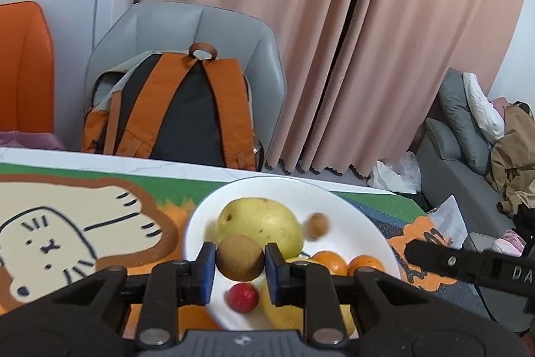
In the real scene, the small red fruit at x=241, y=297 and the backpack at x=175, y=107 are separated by 0.43 metres, point to point.
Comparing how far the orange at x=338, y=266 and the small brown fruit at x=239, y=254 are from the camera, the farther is the orange.
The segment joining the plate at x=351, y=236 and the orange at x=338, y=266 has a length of 0.07 metres.
